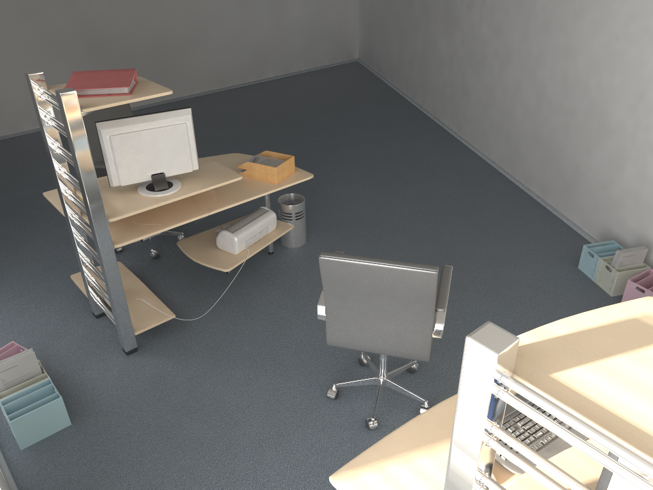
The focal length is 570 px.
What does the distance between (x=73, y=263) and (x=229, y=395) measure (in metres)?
1.93

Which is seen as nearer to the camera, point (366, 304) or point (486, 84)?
point (366, 304)

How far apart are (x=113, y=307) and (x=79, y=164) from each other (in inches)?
34.4

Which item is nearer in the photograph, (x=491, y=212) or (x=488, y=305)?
(x=488, y=305)

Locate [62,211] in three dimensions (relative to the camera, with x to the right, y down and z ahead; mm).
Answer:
(-1580, -200, 3380)

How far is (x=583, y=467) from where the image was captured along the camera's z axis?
1.61 meters

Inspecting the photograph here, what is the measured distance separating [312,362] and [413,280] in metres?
1.23

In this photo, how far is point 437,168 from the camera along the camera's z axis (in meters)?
5.71

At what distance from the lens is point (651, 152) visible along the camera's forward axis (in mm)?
3738

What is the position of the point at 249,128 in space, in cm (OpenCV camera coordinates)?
(-93, -140, 681)

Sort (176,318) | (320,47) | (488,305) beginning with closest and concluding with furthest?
(176,318) → (488,305) → (320,47)

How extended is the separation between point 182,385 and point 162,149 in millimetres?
1324

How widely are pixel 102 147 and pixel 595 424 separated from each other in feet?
9.15

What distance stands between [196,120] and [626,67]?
4904 millimetres

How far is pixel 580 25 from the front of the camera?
4237mm

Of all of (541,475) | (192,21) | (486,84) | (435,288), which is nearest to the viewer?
(541,475)

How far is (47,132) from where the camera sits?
3.03 metres

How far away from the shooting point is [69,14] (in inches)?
259

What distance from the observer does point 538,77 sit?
4.83m

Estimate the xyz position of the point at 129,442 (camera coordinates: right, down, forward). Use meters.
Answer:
(-0.98, 0.98, 2.81)

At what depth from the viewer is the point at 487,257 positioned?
4.24 meters

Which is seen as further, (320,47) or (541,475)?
(320,47)

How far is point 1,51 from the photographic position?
247 inches
